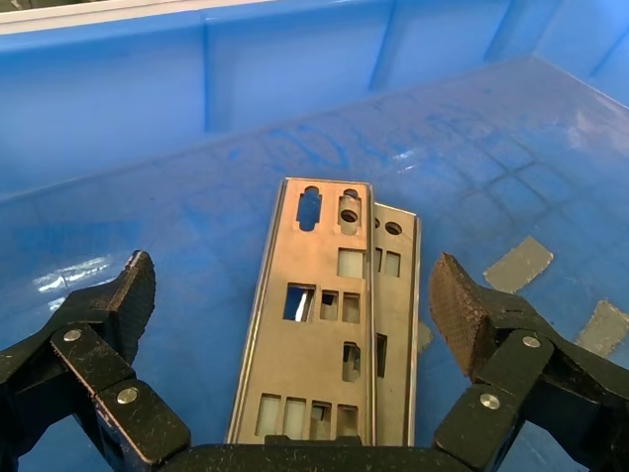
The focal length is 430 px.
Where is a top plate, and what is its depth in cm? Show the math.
Pixel: (315, 327)
Edge pixels: (254, 310), (371, 311)
Size in pixels = √((371 - 254)² + (311 - 310)²) = 117 px
Actual size ≈ 5.2 cm
Distance from the camera = focal length · actual size / size in pixels = 430 · 5.2 / 117 = 19.1 cm
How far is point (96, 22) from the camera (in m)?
0.207
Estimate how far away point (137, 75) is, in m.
0.235
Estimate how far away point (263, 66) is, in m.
0.275
